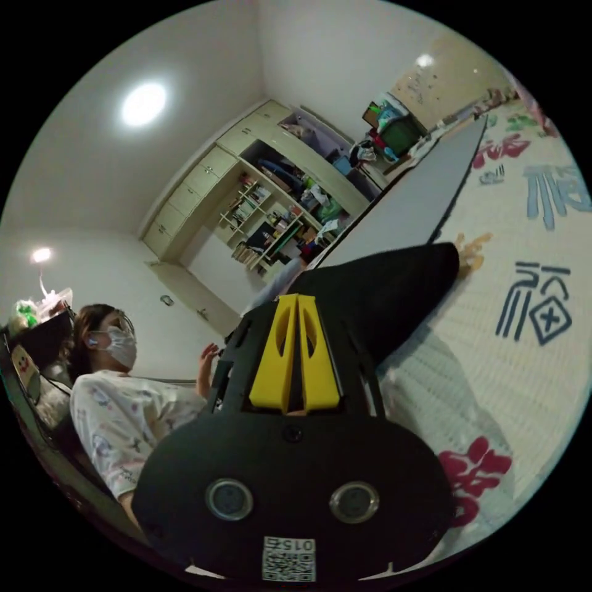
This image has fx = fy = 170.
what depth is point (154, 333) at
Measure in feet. I'd say 6.1 ft.
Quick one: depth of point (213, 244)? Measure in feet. It's 12.5 ft away.
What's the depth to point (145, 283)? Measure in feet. Point (145, 283) sits about 7.6 ft away.
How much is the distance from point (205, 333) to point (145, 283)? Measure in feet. About 4.6 ft, straight-line.
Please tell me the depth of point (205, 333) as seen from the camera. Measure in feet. It's about 9.2 ft away.
